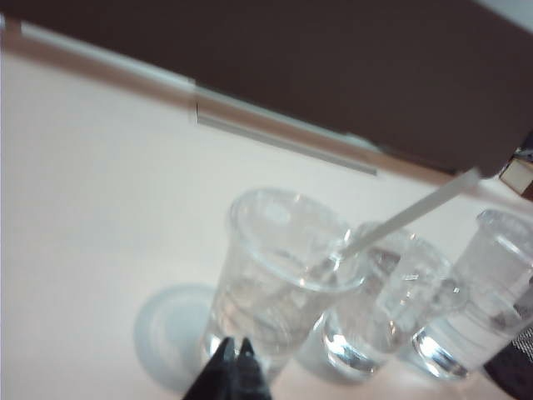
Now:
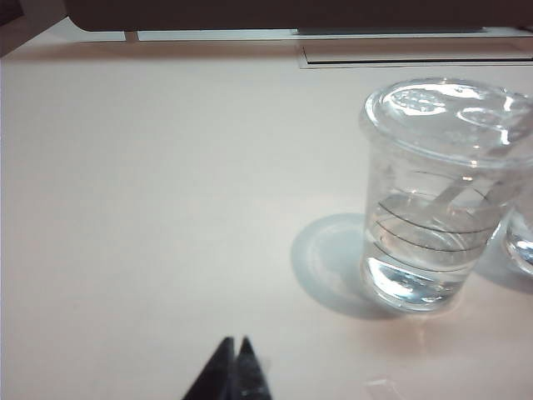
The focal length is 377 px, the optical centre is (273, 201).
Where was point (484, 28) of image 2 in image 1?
[346, 134]
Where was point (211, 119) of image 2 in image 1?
[83, 152]
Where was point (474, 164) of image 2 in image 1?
[299, 283]
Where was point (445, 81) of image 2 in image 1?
[297, 198]
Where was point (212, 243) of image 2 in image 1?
[48, 296]
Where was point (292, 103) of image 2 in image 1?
[173, 157]
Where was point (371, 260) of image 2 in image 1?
[211, 337]
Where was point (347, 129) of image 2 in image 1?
[219, 197]
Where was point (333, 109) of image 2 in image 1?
[210, 174]
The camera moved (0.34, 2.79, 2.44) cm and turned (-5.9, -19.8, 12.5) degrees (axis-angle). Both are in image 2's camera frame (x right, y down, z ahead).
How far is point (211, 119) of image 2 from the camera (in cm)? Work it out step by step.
Same point in image 1: (83, 152)
Lens distortion: small
Without the rotation = (83, 152) rotated by (5.9, 19.8, -12.5) degrees = (216, 144)
Disparity in y = 144 - 119 = 25 px
Pixels from centre = 144 - 201 = -57 px
Depth = (focal length · move down - pixels from centre · move ahead) / disparity = (377 · 2.79 - (-57) · 2.44) / 25 = (1051.83 - (-139.08)) / 25 = 1190.91 / 25 = 47.6 cm
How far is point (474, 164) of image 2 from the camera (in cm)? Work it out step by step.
Same point in image 1: (299, 283)
Lens distortion: small
Without the rotation = (299, 283) rotated by (5.9, 19.8, -12.5) degrees = (451, 226)
Disparity in y = 226 - 164 = 62 px
Pixels from centre = 226 - 201 = 25 px
Depth = (focal length · move down - pixels from centre · move ahead) / disparity = (377 · 2.79 - 25 · 2.44) / 62 = (1051.83 - 61) / 62 = 990.83 / 62 = 16.0 cm
